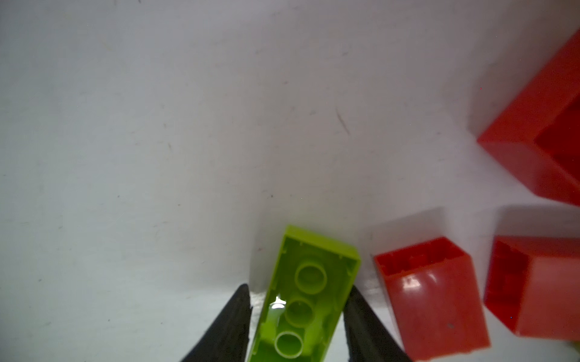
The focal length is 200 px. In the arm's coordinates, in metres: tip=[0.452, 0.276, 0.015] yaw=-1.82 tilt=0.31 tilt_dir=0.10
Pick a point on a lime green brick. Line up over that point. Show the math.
Lime green brick: at (319, 263)
Going straight down, the gripper lands at: (290, 294)
Gap right in the image: about 0.013 m
Gap up in the image: about 0.022 m
Image right, in the arm's axes = (cos(yaw), sin(yaw)) = (cos(-1.82), sin(-1.82)) = (-0.247, -0.969)
Image up, in the arm's axes = (-sin(yaw), cos(yaw)) = (0.969, -0.247)
Move = gap right * image right + gap up * image up = 0.013 * (-0.247, -0.969) + 0.022 * (0.969, -0.247) = (0.018, -0.018) m
Goal = tip + move = (0.452, 0.276) + (0.018, -0.018) = (0.470, 0.258) m
Length of the move = sqrt(0.018^2 + (-0.018)^2) = 0.025 m
Lined up to begin with (within 0.02 m)? 0.025 >= 0.02, so no
